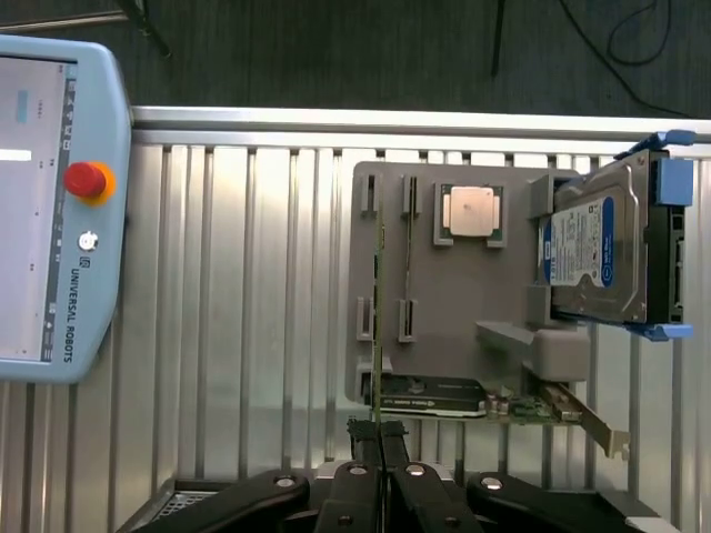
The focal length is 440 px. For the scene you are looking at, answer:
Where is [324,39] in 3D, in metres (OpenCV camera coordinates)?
(-0.086, -0.673, 1.259)

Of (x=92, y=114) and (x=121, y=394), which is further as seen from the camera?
(x=121, y=394)

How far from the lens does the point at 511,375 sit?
0.391m

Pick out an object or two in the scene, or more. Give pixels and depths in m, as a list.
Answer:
- graphics card (444, 396): 0.323 m
- worktop (257, 312): 0.400 m
- hard drive (596, 250): 0.296 m
- processor chip (469, 213): 0.382 m
- holder (444, 323): 0.392 m
- pale blue pendant (56, 200): 0.373 m

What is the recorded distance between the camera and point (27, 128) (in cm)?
37.5

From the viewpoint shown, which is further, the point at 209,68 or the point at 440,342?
the point at 209,68

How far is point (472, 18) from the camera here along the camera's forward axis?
4.167ft

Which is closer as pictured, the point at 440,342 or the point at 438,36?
the point at 440,342

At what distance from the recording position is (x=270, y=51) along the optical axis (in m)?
1.254

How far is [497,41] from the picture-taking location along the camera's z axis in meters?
1.206

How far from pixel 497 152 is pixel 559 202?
0.085 meters

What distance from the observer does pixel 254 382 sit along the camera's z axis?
1.307ft

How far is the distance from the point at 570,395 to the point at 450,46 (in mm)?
1203

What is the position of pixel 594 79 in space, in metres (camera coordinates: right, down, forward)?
(0.706, -0.566, 1.272)

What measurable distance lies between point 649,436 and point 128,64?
1457 mm

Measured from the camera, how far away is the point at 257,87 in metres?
1.248

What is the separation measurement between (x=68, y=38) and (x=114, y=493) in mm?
1361

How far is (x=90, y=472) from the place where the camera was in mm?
395
